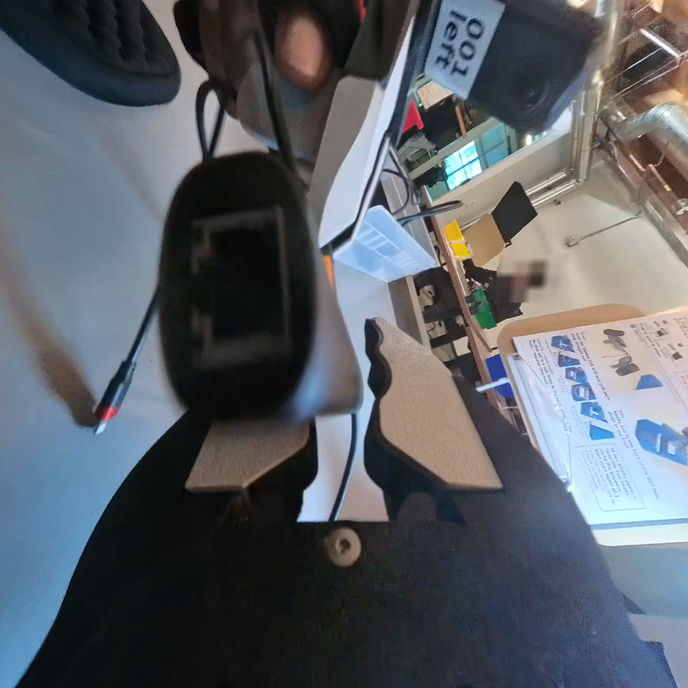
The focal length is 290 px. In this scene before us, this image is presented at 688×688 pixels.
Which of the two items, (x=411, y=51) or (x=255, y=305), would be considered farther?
(x=411, y=51)

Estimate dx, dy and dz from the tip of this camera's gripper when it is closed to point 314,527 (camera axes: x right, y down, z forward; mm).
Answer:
(-5, 41, -92)

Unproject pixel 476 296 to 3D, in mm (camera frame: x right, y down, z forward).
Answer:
(845, -301, 1843)

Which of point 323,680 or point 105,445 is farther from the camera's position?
point 105,445

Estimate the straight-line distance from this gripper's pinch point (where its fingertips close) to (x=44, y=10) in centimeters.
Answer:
23.1

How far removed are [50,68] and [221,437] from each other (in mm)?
241

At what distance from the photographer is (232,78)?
126 millimetres

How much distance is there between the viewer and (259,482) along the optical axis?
0.209ft

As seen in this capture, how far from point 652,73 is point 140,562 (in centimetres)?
559.0

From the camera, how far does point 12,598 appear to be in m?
0.097

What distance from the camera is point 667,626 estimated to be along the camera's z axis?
3202mm

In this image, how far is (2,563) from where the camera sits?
9.7cm

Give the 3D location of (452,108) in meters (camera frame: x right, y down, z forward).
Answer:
(1.046, -2.277, 2.786)

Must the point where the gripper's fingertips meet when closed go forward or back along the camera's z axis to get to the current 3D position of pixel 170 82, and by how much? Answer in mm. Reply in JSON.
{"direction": "forward", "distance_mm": 76}

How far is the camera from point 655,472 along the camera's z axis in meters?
0.391

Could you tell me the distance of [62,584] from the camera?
0.106 meters

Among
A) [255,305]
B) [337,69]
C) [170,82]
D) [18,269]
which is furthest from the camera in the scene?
[170,82]

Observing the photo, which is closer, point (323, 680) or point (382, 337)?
point (323, 680)

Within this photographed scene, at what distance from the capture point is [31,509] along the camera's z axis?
4.18 inches

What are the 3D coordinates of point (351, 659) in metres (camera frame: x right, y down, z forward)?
(0.001, 0.042, 0.038)

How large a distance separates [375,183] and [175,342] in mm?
138

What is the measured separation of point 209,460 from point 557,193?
589.5 cm

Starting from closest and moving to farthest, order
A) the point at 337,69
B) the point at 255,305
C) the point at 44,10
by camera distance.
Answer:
the point at 255,305, the point at 337,69, the point at 44,10

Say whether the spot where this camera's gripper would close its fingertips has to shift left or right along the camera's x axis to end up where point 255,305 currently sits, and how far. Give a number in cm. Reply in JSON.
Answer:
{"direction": "left", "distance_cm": 1.8}

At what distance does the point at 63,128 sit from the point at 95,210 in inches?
1.93

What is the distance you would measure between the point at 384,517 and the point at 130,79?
0.409 meters

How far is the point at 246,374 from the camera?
0.061 m
